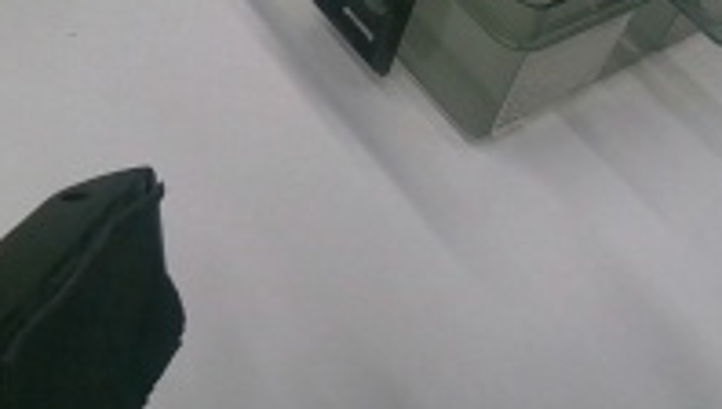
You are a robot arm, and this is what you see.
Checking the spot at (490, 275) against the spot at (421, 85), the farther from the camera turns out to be the spot at (421, 85).
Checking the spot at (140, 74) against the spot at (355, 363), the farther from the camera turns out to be the spot at (140, 74).
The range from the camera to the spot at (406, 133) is 178 mm.
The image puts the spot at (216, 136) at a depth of 169 mm.
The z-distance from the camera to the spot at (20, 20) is 179 mm.
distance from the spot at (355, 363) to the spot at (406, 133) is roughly 56 mm
